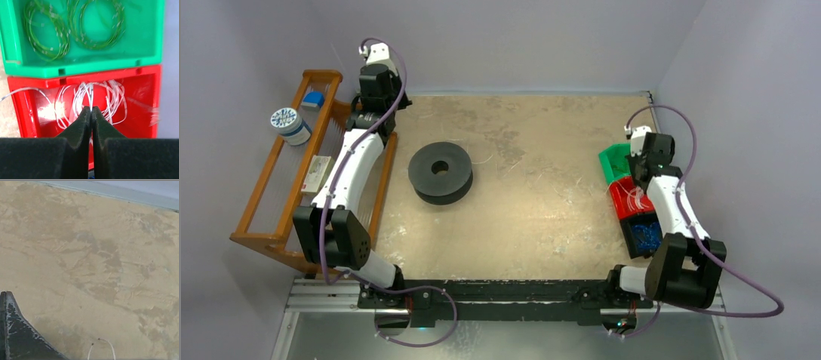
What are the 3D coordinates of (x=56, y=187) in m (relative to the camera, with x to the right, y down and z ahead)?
(-0.054, -0.136, 0.503)

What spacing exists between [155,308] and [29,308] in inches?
7.47

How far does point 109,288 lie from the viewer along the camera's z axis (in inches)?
18.86

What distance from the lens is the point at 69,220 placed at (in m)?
0.490

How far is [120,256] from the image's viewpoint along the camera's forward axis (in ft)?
1.646

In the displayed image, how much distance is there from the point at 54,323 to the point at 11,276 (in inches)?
3.49

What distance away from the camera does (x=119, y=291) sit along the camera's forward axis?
1.588 ft

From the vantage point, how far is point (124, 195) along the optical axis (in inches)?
21.54

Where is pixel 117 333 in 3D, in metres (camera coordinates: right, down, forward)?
(0.036, 0.088, 0.463)

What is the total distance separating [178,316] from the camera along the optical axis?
1.656 feet

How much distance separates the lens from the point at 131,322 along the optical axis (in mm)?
476

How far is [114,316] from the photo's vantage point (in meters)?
0.469

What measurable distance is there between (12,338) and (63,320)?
359 millimetres

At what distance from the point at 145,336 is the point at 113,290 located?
0.253 ft

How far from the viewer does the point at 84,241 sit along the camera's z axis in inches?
19.25

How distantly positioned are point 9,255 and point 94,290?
0.442ft

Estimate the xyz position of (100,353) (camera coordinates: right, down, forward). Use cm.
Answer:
(1.2, 11.3, 44.6)

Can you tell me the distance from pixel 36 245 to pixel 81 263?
0.237 ft
